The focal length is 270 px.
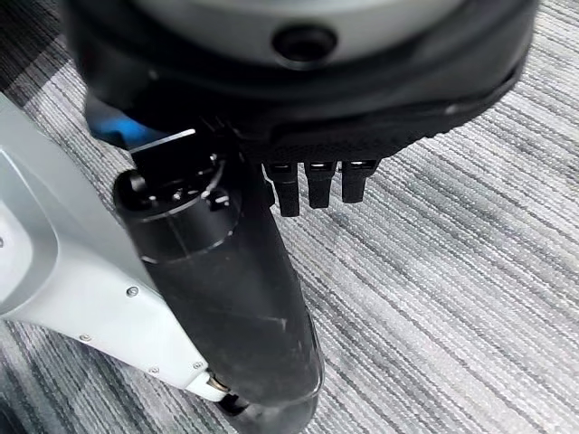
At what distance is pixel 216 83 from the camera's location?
0.048 m

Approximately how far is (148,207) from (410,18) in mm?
59

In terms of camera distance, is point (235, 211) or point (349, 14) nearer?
point (349, 14)

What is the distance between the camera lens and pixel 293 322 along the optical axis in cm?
8.8

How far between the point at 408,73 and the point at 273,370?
0.091 meters

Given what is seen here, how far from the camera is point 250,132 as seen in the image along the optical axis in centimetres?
5.8

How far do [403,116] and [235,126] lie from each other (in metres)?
0.034

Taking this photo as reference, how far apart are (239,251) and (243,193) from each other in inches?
0.58

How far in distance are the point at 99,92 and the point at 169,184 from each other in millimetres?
21

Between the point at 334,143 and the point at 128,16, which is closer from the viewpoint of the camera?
the point at 128,16

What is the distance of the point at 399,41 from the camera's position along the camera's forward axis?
0.043 metres

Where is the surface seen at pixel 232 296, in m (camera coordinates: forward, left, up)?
(0.072, 0.015, -0.019)

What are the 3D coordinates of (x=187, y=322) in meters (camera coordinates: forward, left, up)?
(0.076, 0.028, -0.027)

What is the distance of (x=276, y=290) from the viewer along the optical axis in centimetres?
8.0

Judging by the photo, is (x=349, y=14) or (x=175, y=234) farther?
(x=175, y=234)

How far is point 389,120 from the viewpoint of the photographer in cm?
5.5

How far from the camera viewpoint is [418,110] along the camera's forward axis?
0.053 meters

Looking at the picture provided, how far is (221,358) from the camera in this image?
0.279ft

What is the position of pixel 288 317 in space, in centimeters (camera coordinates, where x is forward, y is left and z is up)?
(8.6, 0.0, -2.9)

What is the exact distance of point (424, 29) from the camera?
0.136ft
